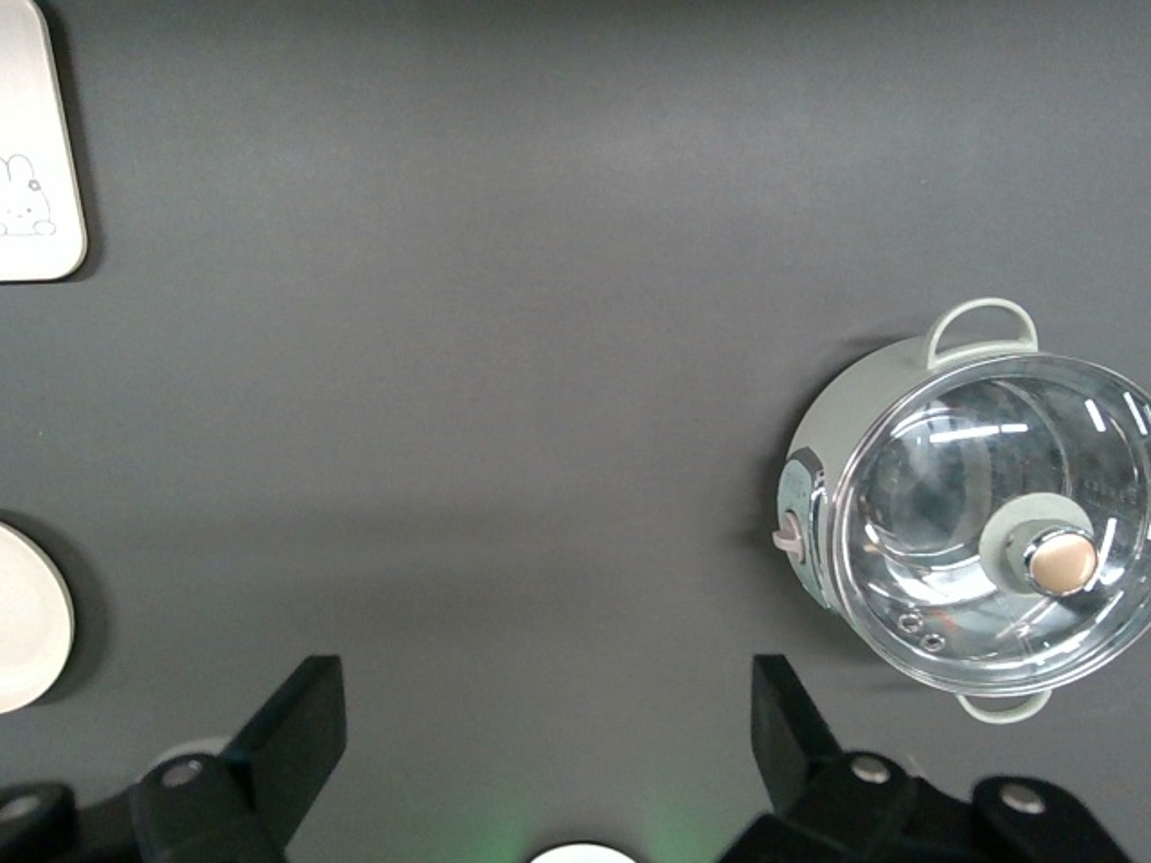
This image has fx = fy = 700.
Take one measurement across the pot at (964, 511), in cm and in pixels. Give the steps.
Actual size ≈ 23.5 cm
Opposite edges: (883, 657), (1085, 361)
Size in pixels = √((1085 - 883)² + (657 - 361)²) = 358 px
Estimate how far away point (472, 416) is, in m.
0.589
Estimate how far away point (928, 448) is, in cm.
53.8
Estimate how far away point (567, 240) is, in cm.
55.9
